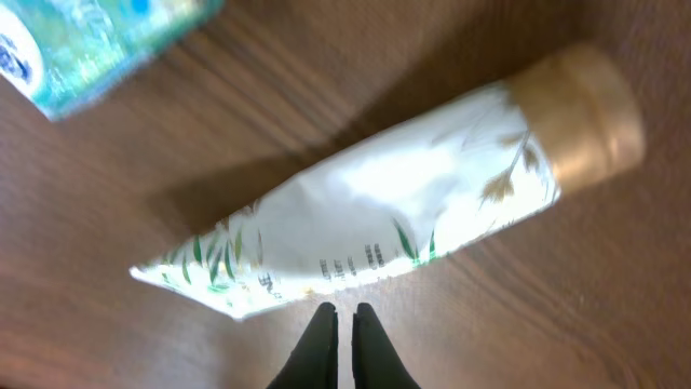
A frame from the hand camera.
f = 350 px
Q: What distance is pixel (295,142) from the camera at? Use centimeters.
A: Estimated at 16.0 centimeters.
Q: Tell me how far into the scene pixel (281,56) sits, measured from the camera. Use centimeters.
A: Its depth is about 14.0 centimeters.
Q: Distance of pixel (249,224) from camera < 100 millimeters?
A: No.
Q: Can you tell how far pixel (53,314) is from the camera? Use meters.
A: Around 0.226 meters.
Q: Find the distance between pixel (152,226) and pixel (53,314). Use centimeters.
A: ~11.4 centimeters
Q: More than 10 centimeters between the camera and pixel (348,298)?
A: Yes.
